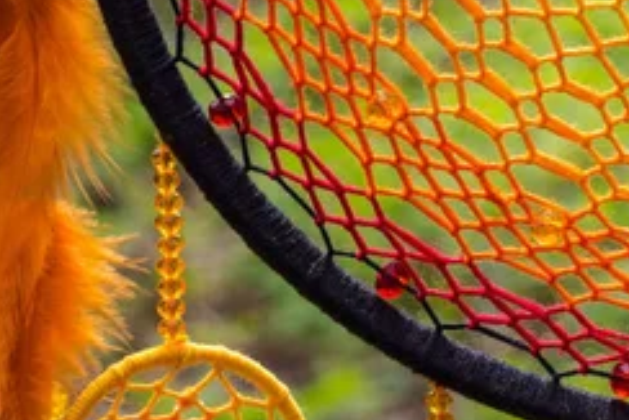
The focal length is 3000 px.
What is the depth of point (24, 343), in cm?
46.6
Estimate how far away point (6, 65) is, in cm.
46.4
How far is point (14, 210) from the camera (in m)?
0.464
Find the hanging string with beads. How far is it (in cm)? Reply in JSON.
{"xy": [168, 248], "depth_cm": 46.0}
